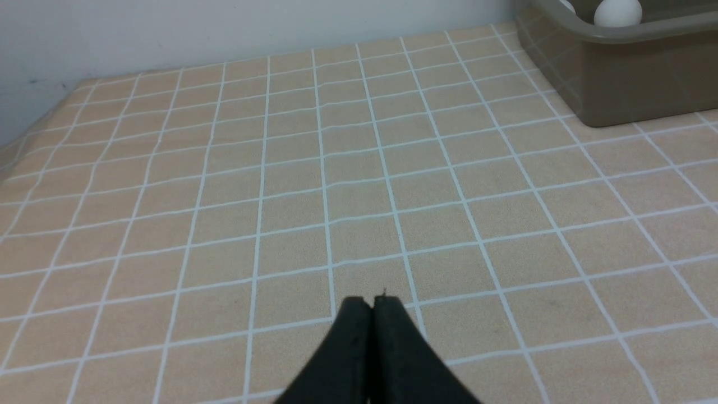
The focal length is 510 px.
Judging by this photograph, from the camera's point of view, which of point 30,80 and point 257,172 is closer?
point 257,172

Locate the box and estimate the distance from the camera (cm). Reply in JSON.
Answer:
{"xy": [634, 79], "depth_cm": 34.8}

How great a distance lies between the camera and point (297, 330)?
28.3 cm

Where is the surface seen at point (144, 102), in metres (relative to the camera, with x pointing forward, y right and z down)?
(0.501, -0.214, -0.104)

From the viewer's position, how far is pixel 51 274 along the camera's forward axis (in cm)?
33.8

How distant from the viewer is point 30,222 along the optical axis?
0.383 m

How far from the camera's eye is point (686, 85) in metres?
0.356

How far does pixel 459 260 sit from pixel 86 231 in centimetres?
26.5

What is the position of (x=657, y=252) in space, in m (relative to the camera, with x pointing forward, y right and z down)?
(0.293, 0.171, 0.025)

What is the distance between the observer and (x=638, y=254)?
11.59 inches

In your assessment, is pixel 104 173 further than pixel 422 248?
Yes

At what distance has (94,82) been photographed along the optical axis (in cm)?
54.9

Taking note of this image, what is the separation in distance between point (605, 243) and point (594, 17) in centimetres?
27.6

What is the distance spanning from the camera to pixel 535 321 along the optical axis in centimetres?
26.9

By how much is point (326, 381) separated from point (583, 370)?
208mm

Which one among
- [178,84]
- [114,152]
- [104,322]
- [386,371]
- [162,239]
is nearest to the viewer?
[386,371]

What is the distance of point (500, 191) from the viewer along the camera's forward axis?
347mm

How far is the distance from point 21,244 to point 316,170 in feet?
0.713
